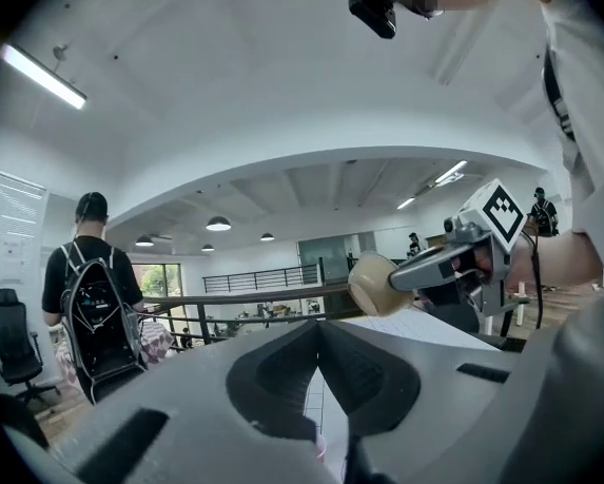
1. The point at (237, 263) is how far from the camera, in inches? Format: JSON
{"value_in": 278.0}
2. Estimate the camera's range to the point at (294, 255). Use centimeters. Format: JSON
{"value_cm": 691.1}
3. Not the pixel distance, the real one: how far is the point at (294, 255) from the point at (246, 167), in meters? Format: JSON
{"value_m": 5.654}
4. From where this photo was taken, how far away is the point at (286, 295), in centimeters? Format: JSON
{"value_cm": 124.3}
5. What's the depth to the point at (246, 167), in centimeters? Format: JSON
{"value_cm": 141.7}
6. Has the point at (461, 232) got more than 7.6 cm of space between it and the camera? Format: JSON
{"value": true}
